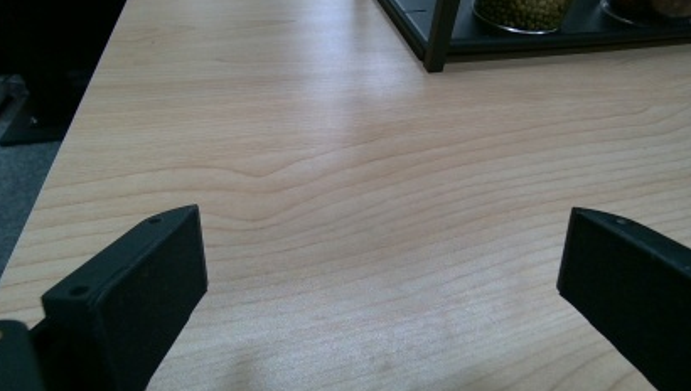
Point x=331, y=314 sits 12 cm from the camera.
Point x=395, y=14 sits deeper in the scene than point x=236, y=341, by 15 cm.
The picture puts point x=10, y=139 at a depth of 111 cm.
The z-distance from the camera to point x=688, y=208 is 16 cm.
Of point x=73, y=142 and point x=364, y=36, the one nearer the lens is point x=73, y=142.
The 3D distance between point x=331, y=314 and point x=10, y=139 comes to 143 cm.
